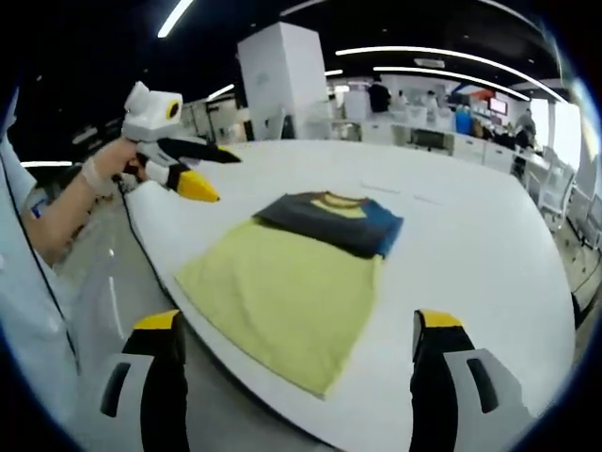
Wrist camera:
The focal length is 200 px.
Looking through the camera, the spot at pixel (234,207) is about 0.59 m away.
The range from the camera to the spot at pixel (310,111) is 2.79 m.
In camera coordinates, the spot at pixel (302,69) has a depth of 2.40 m.
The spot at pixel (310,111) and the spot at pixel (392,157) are 2.51 m apart.
